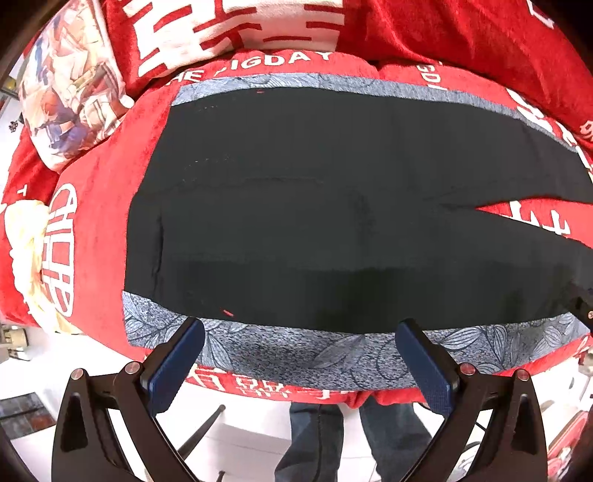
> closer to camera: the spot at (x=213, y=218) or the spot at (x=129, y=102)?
The spot at (x=213, y=218)
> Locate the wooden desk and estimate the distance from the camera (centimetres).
Not found
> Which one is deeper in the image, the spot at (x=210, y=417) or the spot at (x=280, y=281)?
The spot at (x=210, y=417)
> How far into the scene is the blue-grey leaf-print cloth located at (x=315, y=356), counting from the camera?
Approx. 18.6 cm
